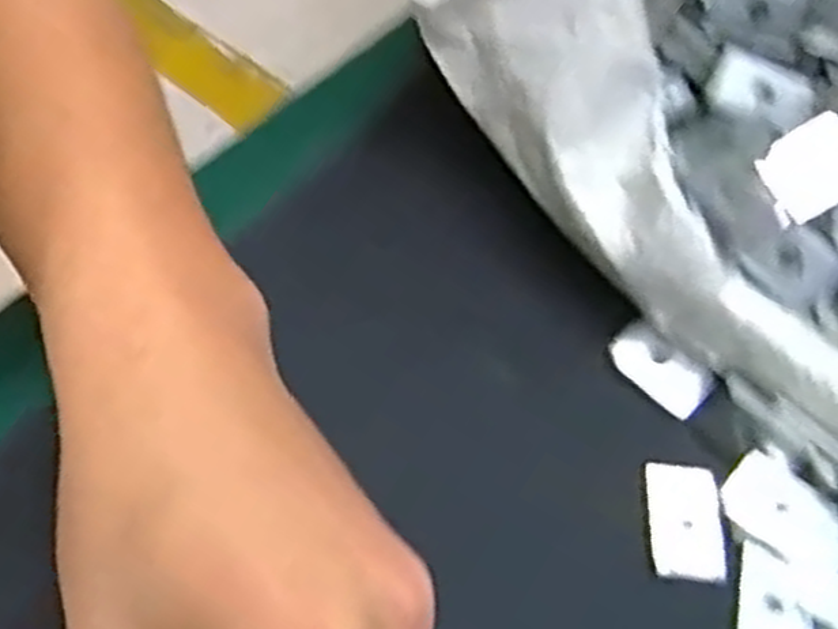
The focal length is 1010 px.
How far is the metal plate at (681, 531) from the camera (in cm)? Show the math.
Opposite edges: (681, 465), (689, 581)
Real span: about 3.3 cm
Span in the image = sqrt((689 - 681)^2 + (581 - 465)^2) = 116 px
Depth = focal length * real span / span in the image = 1010 * 3.3 / 116 = 28.7 cm
